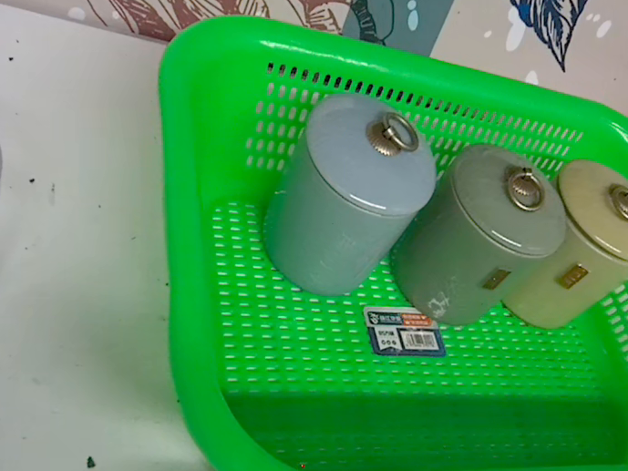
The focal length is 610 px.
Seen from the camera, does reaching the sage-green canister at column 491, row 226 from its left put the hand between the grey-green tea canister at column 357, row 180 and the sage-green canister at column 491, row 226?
yes
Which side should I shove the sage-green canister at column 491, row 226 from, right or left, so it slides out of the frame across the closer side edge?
left
